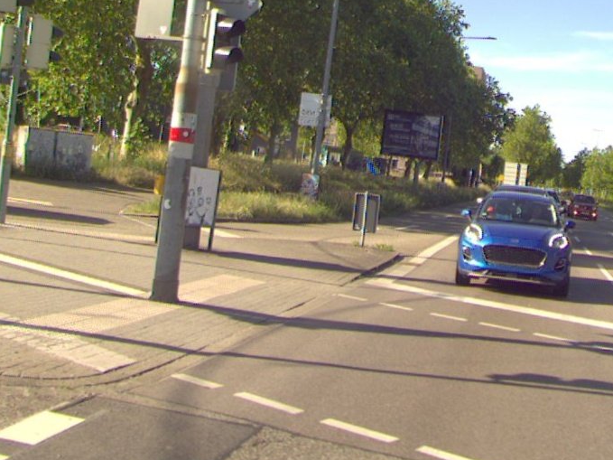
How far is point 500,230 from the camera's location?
540 inches

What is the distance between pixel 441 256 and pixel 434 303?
24.3 ft

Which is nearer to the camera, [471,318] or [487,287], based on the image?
[471,318]

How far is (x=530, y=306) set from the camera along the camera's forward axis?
12285 mm

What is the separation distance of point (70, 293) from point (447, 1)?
2562 inches

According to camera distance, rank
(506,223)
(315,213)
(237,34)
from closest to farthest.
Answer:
(237,34)
(506,223)
(315,213)

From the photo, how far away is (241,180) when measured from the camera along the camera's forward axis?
37191mm

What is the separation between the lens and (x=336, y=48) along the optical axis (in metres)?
33.6

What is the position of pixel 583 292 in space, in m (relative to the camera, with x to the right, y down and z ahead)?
(4.76, 1.04, 14.98)

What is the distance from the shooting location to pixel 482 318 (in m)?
11.0

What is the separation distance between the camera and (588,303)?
13575 millimetres

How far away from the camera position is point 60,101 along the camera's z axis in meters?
30.7

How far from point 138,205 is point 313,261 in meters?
9.22

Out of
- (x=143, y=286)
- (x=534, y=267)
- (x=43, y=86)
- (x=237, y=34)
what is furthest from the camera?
(x=43, y=86)

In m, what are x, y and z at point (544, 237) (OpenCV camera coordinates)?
(3.69, 0.12, 13.53)

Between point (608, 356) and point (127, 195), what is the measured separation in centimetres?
1855

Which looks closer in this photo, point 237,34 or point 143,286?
point 237,34

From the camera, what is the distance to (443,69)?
64118mm

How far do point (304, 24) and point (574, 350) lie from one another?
2100 cm

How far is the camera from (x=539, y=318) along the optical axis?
444 inches

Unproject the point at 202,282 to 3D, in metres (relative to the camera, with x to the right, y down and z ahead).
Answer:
(-1.25, 0.61, 11.23)

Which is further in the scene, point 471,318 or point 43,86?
point 43,86

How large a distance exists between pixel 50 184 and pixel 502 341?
18615 mm
